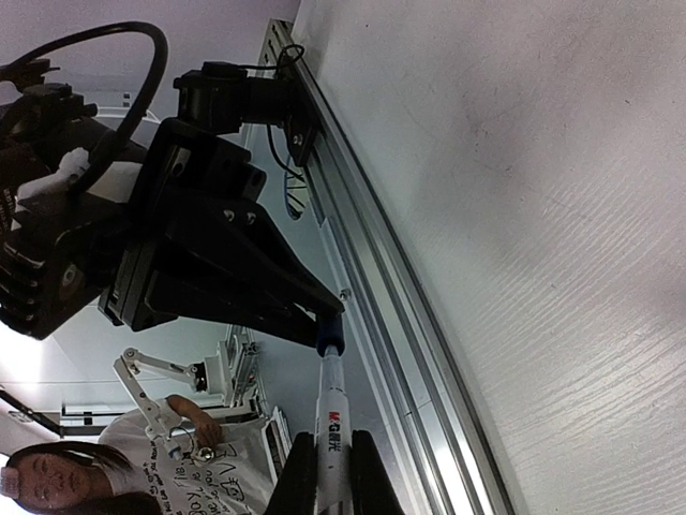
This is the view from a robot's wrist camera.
quick q: the person @ (64, 472) under 260 millimeters from the cam? No.
Please report the distance between the lens and the spot at pixel (237, 467). Measure in millimeters. The depth is 799 millimeters.
If I'm looking through this camera, how far away is the spot at pixel (271, 30)? Measure in millimeters. Roughly 528 millimeters.
Which object, the spot at pixel (99, 69) or the spot at pixel (629, 129), has more distance to the camera? It would be the spot at pixel (99, 69).
From where this photo was taken, how far away is the spot at pixel (103, 379)? Measure in millimeters. Somewhere near 2099 millimeters.
